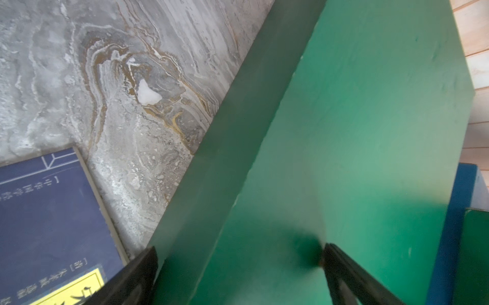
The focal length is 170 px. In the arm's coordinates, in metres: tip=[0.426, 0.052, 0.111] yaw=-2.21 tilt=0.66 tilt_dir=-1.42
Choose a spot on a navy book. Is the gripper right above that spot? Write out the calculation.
Navy book: pixel (62, 251)
Going straight down, the gripper lands at: (240, 252)
Error right in the picture ≈ -0.101 m
Error up in the picture ≈ -0.014 m
Picture right, in the arm's axes = (cos(yaw), sin(yaw)) = (cos(-2.21), sin(-2.21)) = (-0.597, -0.803)
Picture up, in the arm's axes = (-sin(yaw), cos(yaw)) = (0.803, -0.597)
Move = error right · picture right + error up · picture up = -0.101 · (-0.597, -0.803) + (-0.014) · (0.803, -0.597) = (0.049, 0.089) m
Goal = tip + move = (0.426, 0.052) + (0.049, 0.089) = (0.475, 0.141) m
Distance to move = √(0.049² + 0.089²) = 0.102 m
Lined up (within 0.02 m)? 0.102 ≥ 0.02, so no
